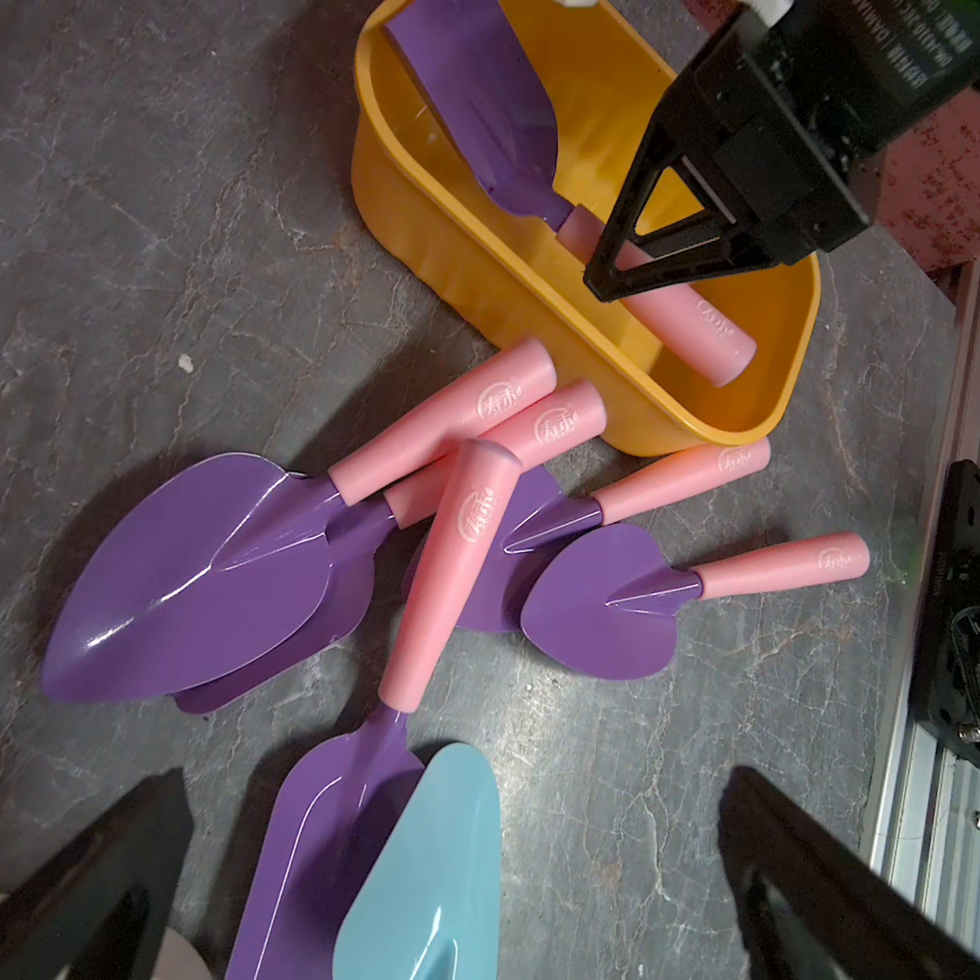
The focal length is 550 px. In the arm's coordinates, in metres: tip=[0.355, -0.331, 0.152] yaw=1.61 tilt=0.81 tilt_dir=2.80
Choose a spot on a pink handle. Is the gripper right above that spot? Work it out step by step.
Pink handle: pixel (512, 379)
Spot straight below the gripper: (323, 711)
Error right in the image ≈ 0.062 m
Error up in the image ≈ 0.124 m
Image right, in the arm's axes = (cos(yaw), sin(yaw)) = (cos(1.61), sin(1.61)) = (-0.039, 0.999)
Image up, in the arm's axes = (-sin(yaw), cos(yaw)) = (-0.999, -0.039)
Move = error right × image right + error up × image up = 0.062 × (-0.039, 0.999) + 0.124 × (-0.999, -0.039) = (-0.126, 0.057) m
New position = tip + move = (0.355, -0.331) + (-0.126, 0.057) = (0.229, -0.274) m
Length of the move = √((-0.126)² + 0.057²) = 0.138 m
Lined up (within 0.02 m)? 0.138 ≥ 0.02, so no
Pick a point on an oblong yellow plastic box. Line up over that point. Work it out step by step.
Oblong yellow plastic box: pixel (490, 260)
Spot straight below the gripper: (323, 711)
Error right in the image ≈ 0.050 m
Error up in the image ≈ 0.168 m
Image right, in the arm's axes = (cos(yaw), sin(yaw)) = (cos(1.61), sin(1.61)) = (-0.039, 0.999)
Image up, in the arm's axes = (-sin(yaw), cos(yaw)) = (-0.999, -0.039)
Move = error right × image right + error up × image up = 0.050 × (-0.039, 0.999) + 0.168 × (-0.999, -0.039) = (-0.170, 0.043) m
New position = tip + move = (0.355, -0.331) + (-0.170, 0.043) = (0.185, -0.288) m
Length of the move = √((-0.170)² + 0.043²) = 0.175 m
Lined up before moving (within 0.02 m)? 0.175 ≥ 0.02, so no
